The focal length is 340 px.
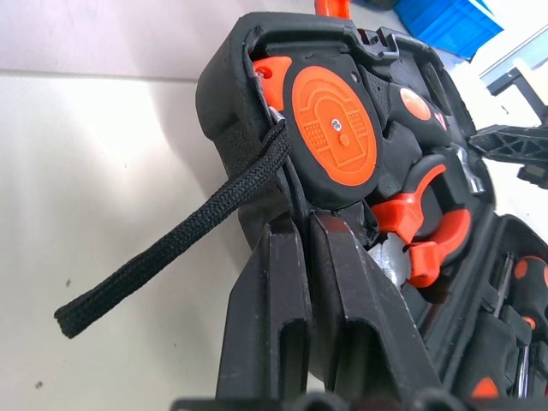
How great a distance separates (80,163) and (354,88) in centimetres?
10.5

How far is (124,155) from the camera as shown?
12.2 centimetres

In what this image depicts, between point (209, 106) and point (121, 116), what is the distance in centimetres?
4.2

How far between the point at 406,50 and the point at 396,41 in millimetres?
24

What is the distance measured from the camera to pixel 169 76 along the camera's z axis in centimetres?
15.5

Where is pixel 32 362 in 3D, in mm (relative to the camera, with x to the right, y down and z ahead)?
(-59, 38, 81)

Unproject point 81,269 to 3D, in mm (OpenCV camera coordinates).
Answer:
(-56, 18, 98)

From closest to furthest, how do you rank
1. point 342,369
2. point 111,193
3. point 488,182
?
point 342,369
point 111,193
point 488,182

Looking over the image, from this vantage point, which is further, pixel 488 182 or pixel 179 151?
pixel 488 182

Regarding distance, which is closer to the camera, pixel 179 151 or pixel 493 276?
pixel 179 151

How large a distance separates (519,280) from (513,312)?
0.049 metres

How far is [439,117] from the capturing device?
21.5 centimetres

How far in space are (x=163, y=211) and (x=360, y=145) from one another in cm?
7.6

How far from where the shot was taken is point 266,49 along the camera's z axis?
0.379 feet

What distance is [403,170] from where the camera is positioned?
16.8cm

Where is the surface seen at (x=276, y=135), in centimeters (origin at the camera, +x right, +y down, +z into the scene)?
(0.1, -2.0, 9.5)

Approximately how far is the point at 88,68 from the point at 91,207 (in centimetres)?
6.2

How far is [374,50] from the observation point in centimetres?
17.1

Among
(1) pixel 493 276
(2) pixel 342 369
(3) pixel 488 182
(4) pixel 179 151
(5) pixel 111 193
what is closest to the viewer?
(2) pixel 342 369

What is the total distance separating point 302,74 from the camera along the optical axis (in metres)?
0.118

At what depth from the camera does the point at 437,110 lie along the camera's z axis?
8.53 inches

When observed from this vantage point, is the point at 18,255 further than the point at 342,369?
Yes

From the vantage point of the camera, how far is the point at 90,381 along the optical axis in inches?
3.39
